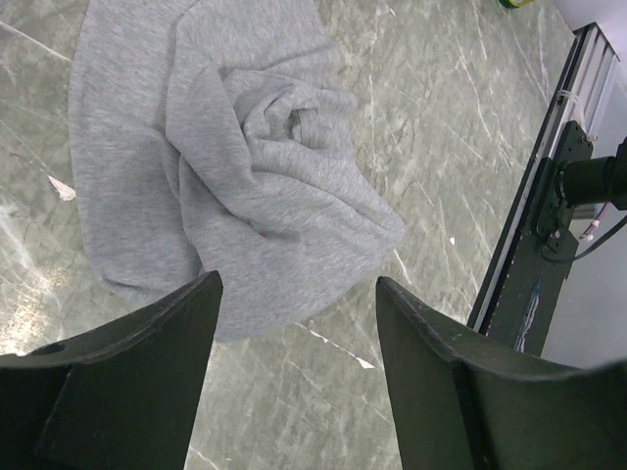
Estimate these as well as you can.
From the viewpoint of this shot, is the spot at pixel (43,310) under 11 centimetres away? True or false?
false
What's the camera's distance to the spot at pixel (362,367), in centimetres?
about 38.4 centimetres
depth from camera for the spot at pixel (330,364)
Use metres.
about 0.366 metres
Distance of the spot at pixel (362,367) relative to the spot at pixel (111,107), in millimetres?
about 318 millimetres
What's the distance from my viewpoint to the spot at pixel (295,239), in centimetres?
about 29.0 centimetres
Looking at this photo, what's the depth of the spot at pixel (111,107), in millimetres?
about 275 millimetres
